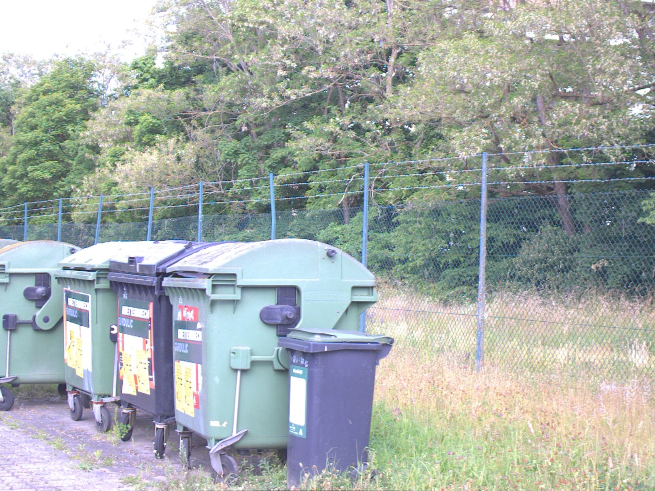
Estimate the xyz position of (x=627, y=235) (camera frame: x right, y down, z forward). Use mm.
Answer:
(7199, -246, 33779)

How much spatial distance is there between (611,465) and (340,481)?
1472 mm

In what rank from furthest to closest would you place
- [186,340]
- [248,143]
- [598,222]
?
[248,143], [598,222], [186,340]

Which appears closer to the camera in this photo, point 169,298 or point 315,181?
point 169,298

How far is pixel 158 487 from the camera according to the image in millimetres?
8093

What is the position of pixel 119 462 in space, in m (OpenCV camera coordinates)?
(-1.33, 1.38, 8.99)

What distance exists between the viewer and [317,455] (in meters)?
7.59

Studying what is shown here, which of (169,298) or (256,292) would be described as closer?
(256,292)

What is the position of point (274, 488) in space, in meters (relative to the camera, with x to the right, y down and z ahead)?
(-0.30, 1.38, 7.98)

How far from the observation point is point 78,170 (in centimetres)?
7433

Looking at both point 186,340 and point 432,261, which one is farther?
point 432,261

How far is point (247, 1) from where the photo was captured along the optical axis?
54.2m

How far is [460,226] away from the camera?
131ft

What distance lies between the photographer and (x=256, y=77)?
48.9 metres

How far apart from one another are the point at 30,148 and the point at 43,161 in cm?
239

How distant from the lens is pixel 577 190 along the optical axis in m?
37.4

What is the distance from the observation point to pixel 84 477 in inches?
334

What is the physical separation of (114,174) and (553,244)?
31651 mm

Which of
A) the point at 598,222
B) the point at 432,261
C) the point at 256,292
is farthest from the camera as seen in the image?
the point at 432,261

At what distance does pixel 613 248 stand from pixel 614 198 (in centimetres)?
118

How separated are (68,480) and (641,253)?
25638 millimetres

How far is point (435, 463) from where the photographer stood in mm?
8488

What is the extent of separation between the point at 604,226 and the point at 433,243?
514 centimetres
